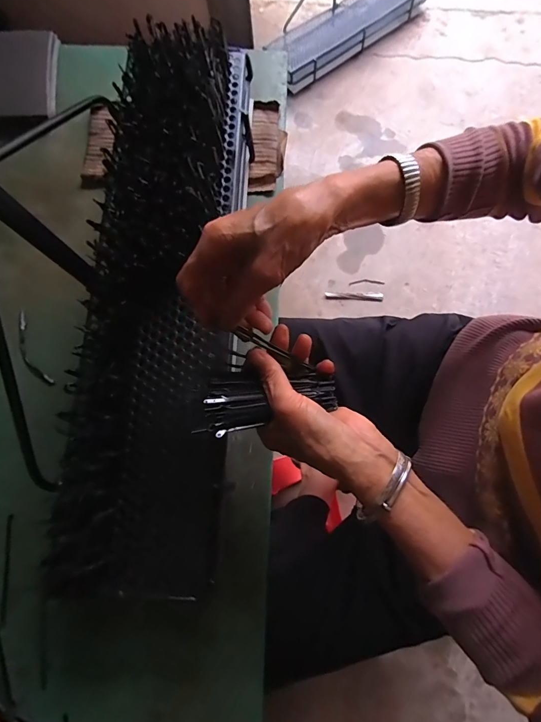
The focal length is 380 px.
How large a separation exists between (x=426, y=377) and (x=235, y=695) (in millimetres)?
393

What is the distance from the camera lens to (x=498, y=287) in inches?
44.10

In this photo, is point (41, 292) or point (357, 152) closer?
point (41, 292)

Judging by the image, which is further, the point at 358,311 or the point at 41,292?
the point at 358,311

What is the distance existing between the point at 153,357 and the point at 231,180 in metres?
0.216

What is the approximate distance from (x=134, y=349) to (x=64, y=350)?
160mm

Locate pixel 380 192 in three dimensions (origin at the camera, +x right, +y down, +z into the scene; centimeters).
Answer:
(8.7, -13.1, 29.3)

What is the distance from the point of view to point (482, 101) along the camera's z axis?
133.2cm

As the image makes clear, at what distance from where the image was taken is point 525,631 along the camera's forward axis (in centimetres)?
25.5

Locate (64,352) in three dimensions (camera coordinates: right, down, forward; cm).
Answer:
(-25.6, -1.1, 50.1)

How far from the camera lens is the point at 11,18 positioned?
1.265 meters

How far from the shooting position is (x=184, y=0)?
1305mm

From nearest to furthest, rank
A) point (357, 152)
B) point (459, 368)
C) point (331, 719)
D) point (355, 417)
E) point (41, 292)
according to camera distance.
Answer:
point (355, 417), point (459, 368), point (41, 292), point (331, 719), point (357, 152)

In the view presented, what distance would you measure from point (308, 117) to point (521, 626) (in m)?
1.489

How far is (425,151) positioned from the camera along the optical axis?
0.306 metres

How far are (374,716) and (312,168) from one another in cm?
154.4

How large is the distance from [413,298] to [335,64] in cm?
89.5

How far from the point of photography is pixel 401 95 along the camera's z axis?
4.441ft

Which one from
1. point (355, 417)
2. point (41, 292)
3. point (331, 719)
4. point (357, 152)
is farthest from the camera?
point (357, 152)

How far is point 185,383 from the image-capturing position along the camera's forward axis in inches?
15.27

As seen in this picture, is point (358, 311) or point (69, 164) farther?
point (358, 311)

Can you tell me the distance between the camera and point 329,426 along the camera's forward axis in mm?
287

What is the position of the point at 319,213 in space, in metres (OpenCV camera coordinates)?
(0.036, -0.105, 0.271)
